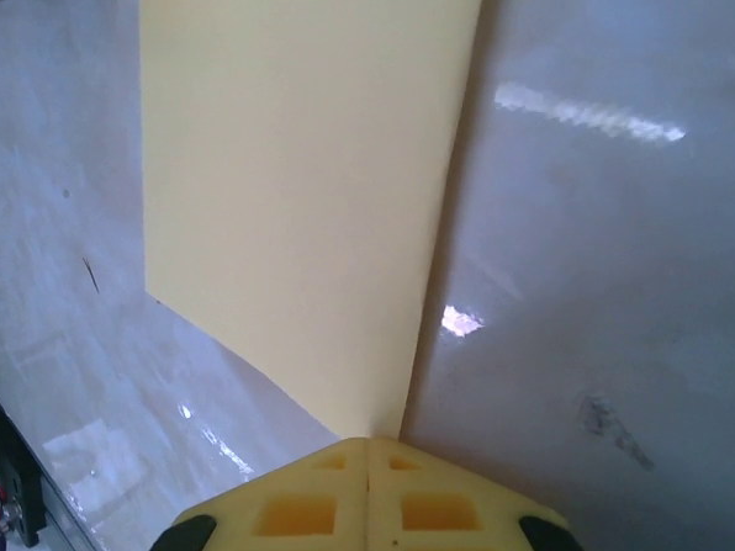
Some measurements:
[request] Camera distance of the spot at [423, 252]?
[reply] I'd estimate 8.0 cm.
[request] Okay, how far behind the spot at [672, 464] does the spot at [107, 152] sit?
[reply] Approximately 8.2 cm.
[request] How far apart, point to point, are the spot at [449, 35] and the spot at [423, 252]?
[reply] About 3.3 cm.
